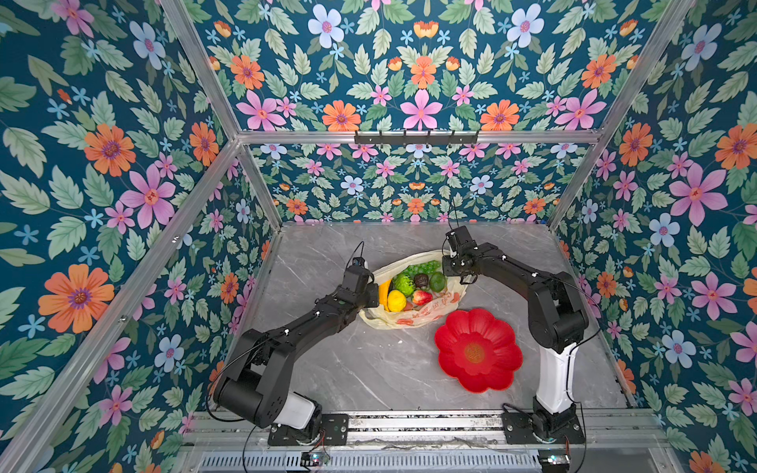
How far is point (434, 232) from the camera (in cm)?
121.1
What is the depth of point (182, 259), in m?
0.755
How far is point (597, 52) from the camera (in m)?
0.777
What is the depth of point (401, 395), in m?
0.813
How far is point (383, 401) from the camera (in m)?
0.805
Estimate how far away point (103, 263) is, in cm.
55.3
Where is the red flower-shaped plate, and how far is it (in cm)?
(478, 349), 89.1 cm
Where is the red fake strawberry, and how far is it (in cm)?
(420, 297), 96.3 cm
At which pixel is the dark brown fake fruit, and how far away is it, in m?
(422, 280), 0.997 m
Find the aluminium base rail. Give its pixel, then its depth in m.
(379, 443), 0.738 m
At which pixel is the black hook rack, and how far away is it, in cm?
(381, 139), 93.5 cm
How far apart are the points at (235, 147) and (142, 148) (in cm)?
33.1
